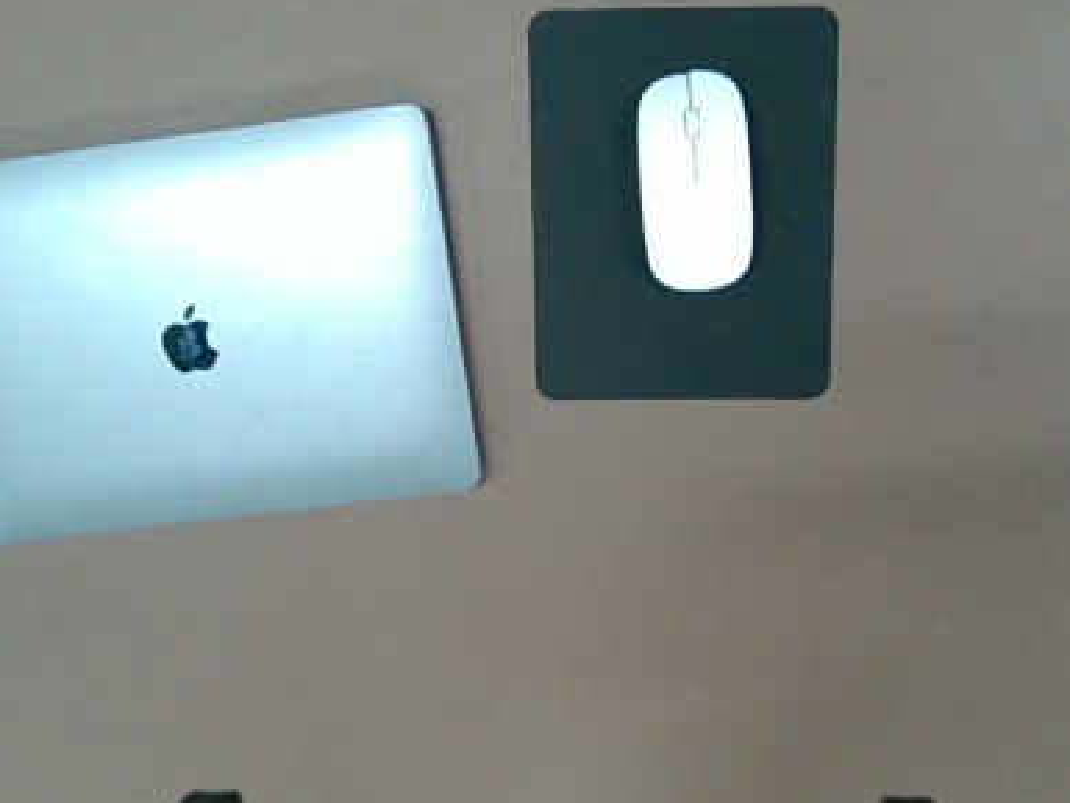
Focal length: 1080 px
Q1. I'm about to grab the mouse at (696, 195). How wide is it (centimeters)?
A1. 5.8 centimeters

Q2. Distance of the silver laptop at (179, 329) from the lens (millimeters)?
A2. 596 millimeters

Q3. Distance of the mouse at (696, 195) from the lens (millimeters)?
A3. 565 millimeters

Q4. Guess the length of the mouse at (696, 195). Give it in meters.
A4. 0.114 meters

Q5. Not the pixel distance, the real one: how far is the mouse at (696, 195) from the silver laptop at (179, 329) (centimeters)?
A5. 29.4 centimeters

